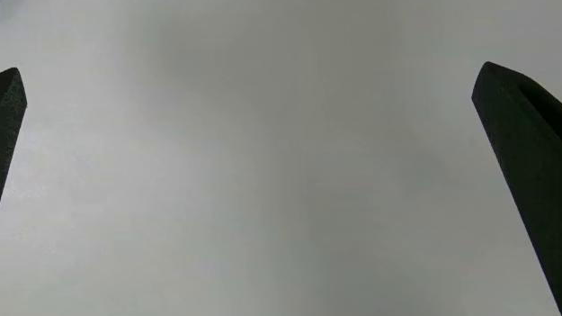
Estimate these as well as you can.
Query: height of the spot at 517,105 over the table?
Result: 19 cm
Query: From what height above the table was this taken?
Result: 28 cm
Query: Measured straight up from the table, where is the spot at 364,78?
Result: 0 cm
